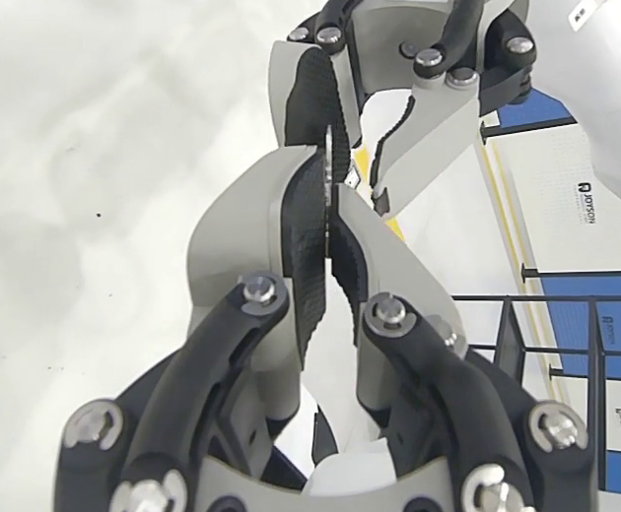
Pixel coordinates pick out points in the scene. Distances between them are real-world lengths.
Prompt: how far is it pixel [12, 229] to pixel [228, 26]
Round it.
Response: Pixel [12, 229] and pixel [228, 26] are 20 centimetres apart.

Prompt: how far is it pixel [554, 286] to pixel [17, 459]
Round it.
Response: Pixel [554, 286] and pixel [17, 459] are 434 centimetres apart.

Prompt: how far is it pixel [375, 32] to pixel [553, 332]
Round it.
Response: Pixel [375, 32] and pixel [553, 332] are 462 centimetres apart.

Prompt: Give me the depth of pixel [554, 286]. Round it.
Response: The distance between the camera and pixel [554, 286] comes out to 396 centimetres.

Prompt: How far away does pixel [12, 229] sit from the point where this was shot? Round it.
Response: The photo places pixel [12, 229] at a depth of 21 centimetres.

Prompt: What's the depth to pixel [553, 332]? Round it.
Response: Pixel [553, 332] appears at a camera distance of 419 centimetres.

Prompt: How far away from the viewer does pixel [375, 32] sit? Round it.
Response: The distance between the lens and pixel [375, 32] is 17 centimetres.

